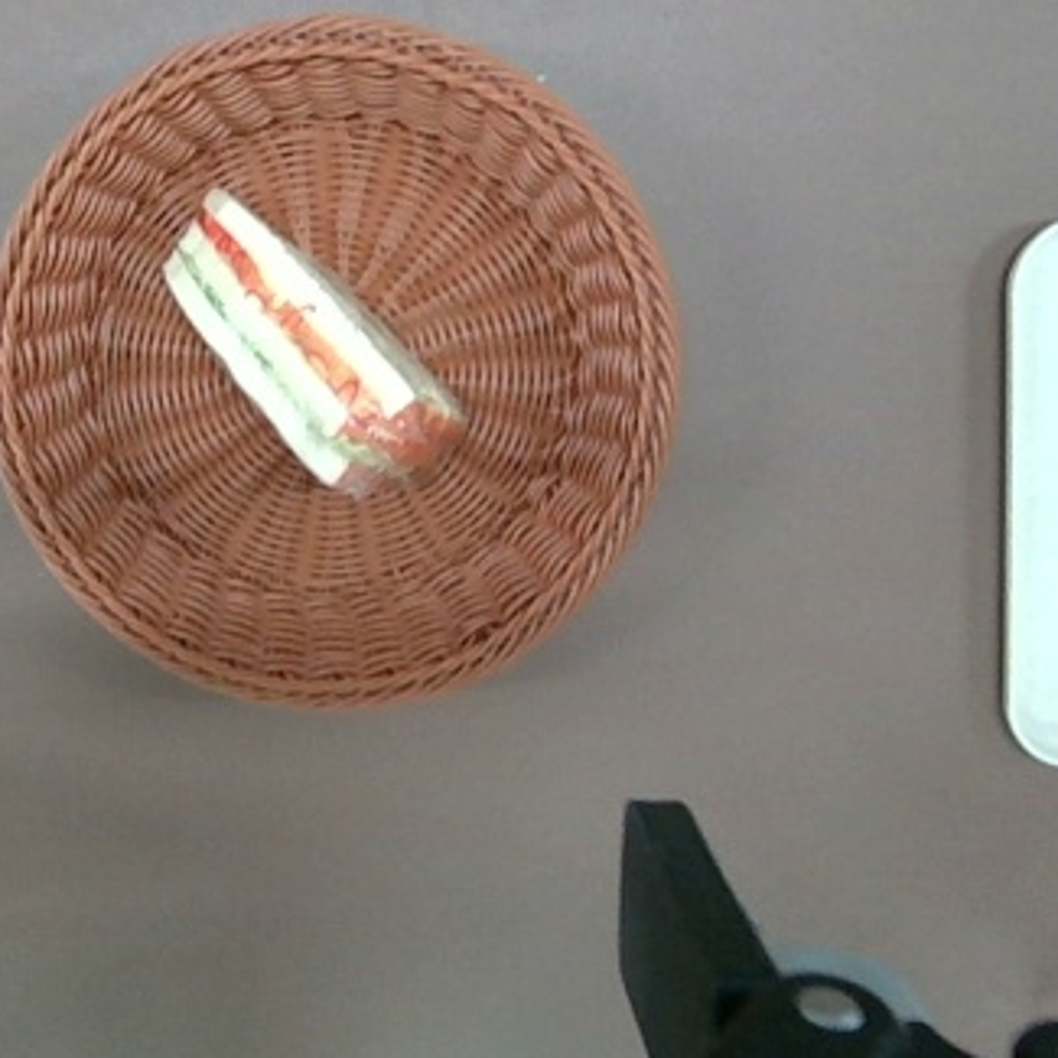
How much jaw opening does the sandwich require? Roughly is fine. Maybe 6 centimetres.
Camera-to-round reddish-brown basket range? Roughly is fine. The camera is 56 centimetres from the round reddish-brown basket.
What is the depth value of the sandwich? Roughly is fine. Roughly 48 centimetres.
